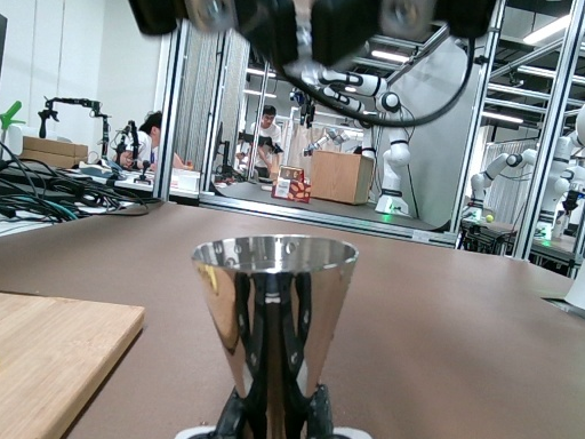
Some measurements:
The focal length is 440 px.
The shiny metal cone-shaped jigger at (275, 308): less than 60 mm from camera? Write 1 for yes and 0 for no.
0
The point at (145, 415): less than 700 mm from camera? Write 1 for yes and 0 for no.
1
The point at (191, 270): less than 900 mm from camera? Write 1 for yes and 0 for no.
1
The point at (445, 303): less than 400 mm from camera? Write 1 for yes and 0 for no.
0
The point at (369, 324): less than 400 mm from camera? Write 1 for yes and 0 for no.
0
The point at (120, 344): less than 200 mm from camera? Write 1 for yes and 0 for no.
0
